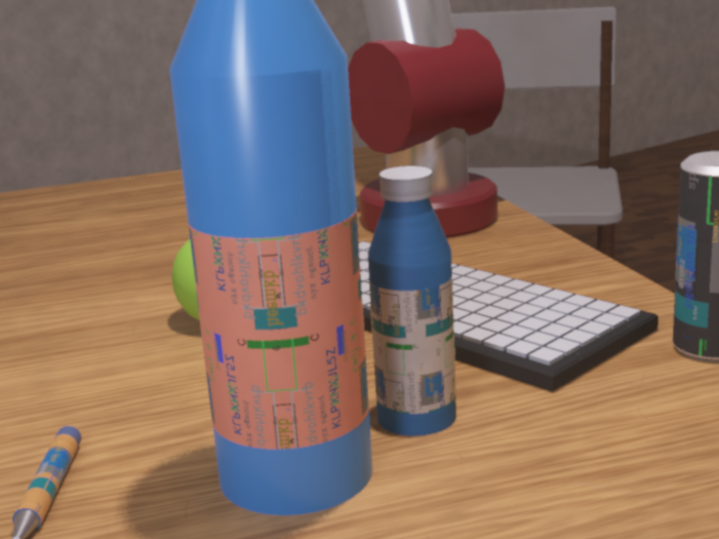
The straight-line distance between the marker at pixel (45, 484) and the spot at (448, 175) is 0.544 m.
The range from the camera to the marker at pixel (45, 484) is 0.569 m.
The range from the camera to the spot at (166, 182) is 1.268 m.
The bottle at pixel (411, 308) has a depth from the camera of 0.598 m.
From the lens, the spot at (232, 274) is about 0.510 m away.
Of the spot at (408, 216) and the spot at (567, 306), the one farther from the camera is the spot at (567, 306).
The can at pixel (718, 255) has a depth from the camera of 0.669 m.
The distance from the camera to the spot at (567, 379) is 0.677 m.
